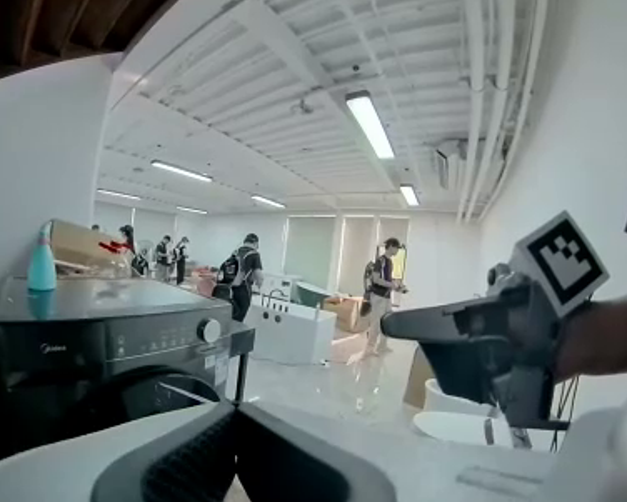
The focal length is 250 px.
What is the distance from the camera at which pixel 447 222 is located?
17.988 feet

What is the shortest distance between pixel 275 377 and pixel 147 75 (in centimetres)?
319.0

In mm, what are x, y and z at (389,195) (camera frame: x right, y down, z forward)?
(1603, -1148, 5477)

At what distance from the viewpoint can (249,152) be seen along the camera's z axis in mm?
3778

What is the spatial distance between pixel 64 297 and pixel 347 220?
5.719 m

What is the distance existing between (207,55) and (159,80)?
2.097 feet

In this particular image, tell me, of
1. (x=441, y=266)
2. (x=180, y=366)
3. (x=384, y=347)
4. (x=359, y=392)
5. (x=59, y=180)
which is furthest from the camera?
(x=441, y=266)

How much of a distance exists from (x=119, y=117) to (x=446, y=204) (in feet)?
19.697

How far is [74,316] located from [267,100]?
277.5 centimetres

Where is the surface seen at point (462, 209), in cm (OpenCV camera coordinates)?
(280.3, -79.7, 473.1)

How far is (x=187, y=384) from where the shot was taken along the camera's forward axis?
1.773 feet

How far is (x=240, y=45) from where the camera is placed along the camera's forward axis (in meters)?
1.693

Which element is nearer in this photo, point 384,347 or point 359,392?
point 359,392

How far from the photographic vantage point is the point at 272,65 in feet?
6.457

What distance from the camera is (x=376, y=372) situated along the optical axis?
314.4cm

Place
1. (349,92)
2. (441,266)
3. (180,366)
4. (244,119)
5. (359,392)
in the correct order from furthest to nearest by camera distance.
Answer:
1. (441,266)
2. (244,119)
3. (359,392)
4. (349,92)
5. (180,366)

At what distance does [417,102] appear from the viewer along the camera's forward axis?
237.4 centimetres

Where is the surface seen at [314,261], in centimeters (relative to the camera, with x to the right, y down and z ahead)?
(2.5, 21.4, 561.2)

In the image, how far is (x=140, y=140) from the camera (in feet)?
10.224

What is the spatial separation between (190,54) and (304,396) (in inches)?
128.85

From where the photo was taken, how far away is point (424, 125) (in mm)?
2796

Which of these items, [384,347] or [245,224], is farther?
[245,224]

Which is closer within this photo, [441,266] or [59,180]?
[59,180]
